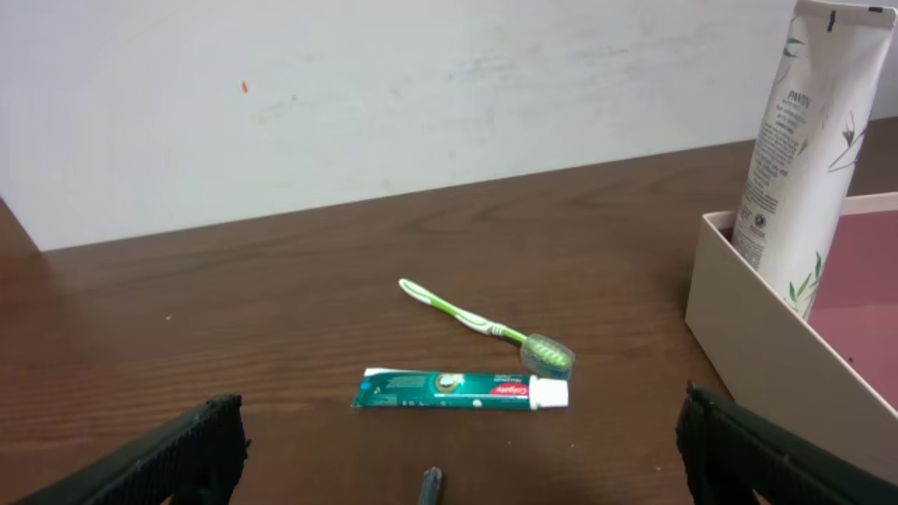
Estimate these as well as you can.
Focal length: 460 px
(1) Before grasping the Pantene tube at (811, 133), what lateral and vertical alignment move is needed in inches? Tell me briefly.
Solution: Just 6.6 inches to the right and 1.2 inches up.
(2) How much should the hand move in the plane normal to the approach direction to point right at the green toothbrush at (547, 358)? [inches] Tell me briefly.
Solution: Move 2.5 inches to the right and 5.0 inches down.
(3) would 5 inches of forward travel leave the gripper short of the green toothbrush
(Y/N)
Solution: Y
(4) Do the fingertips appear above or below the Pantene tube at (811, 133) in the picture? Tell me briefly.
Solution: In the picture, the fingertips are below the Pantene tube at (811, 133).
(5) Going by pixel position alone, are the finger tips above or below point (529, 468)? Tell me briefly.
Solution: In the frame, the finger tips are above point (529, 468).
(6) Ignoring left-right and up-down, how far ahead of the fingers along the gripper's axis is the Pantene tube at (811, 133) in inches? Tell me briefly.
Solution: It's 5.7 inches.
